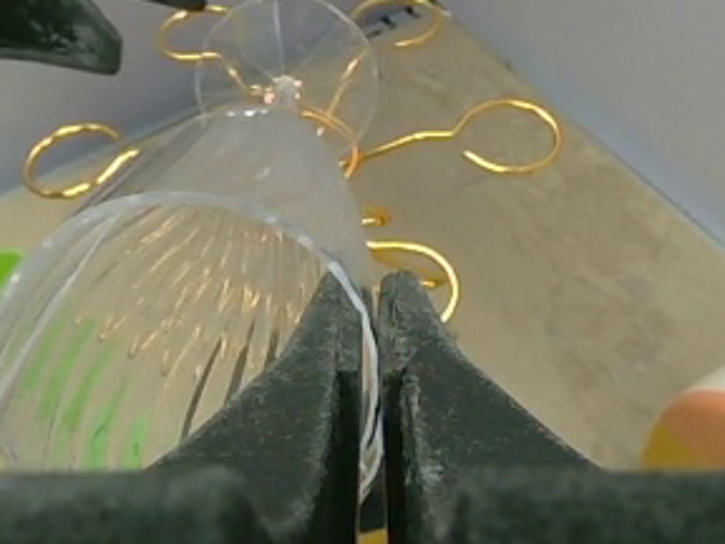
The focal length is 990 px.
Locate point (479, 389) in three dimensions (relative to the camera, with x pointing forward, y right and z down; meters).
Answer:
(0.098, 0.011, 0.011)

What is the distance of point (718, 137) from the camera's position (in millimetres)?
759

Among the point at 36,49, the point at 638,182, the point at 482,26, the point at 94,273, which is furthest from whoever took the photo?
the point at 482,26

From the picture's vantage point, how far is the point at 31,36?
29.0 cm

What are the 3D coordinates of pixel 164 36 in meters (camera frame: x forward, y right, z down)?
(0.897, -0.182, -0.217)

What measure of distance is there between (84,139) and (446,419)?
905 millimetres

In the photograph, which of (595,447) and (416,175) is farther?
(416,175)

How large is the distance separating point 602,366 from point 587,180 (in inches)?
7.43

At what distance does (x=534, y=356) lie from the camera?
0.746 m

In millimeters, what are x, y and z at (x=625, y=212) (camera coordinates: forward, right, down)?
(825, 221, -50)

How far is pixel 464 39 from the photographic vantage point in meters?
0.986

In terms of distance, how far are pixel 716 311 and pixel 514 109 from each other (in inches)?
10.71

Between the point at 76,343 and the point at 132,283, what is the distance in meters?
0.016

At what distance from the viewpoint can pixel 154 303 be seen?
0.601ft

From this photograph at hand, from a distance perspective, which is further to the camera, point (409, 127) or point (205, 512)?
point (409, 127)

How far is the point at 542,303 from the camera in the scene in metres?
0.776

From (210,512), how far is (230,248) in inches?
6.07

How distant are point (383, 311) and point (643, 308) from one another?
0.675 metres

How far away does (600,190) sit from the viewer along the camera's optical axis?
844 millimetres

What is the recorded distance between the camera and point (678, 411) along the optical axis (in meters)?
0.494

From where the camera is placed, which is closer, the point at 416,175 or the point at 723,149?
the point at 723,149

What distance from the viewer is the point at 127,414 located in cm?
17.3

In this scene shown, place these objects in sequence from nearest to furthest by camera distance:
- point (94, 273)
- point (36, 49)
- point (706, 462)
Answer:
point (94, 273), point (36, 49), point (706, 462)
